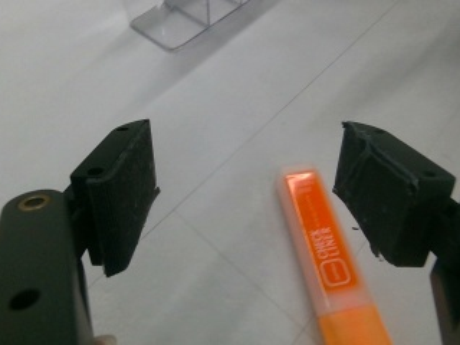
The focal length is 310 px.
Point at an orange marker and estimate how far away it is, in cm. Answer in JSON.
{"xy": [351, 327], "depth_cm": 13.5}
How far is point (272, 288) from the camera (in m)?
0.161
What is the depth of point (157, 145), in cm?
20.5
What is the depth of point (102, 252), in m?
0.083
